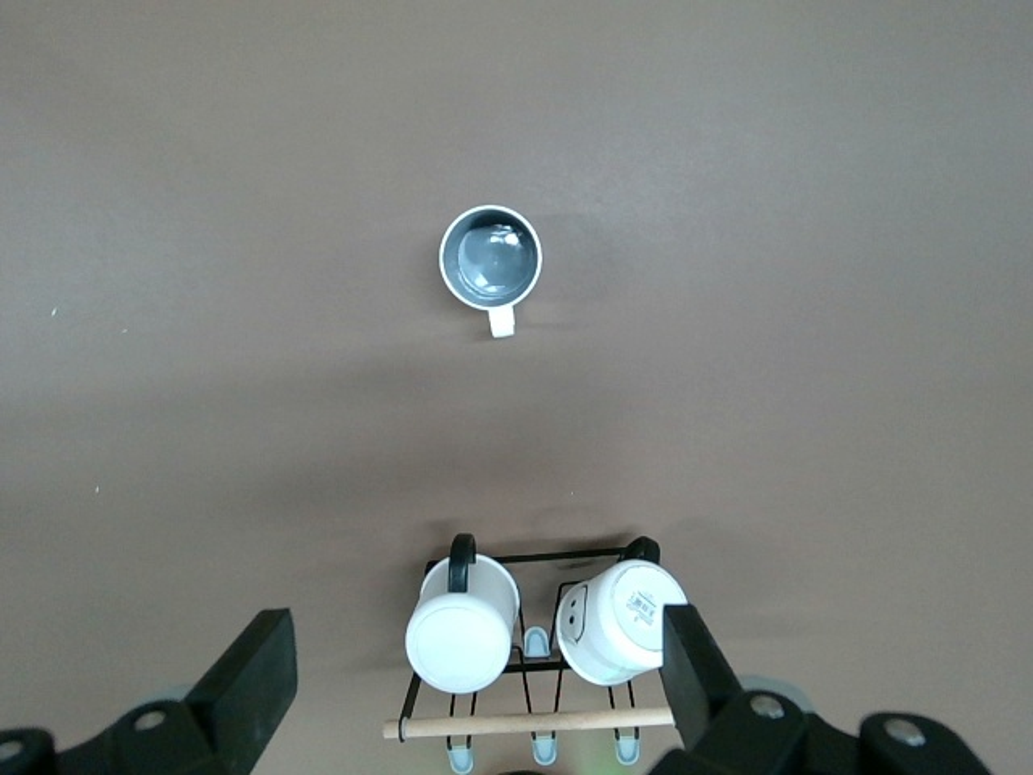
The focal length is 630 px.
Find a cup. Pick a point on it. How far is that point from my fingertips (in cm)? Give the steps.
Where the fingertips would meet: pixel (479, 617), depth ≈ 16.4 cm
Cup: pixel (464, 617), depth ≈ 49.2 cm
Forward = object depth - fingertip depth = 49.2 - 16.4 = 32.8 cm
Right of the fingertips ≈ -3.4 cm
Down from the fingertips ≈ 12.0 cm
Total distance = √(forward² + right² + down²) = √(32.8² + (-3.4)² + 12.0²) = 35.1 cm
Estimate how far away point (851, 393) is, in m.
0.611
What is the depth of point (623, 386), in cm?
61.7
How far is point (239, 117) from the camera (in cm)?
57.4
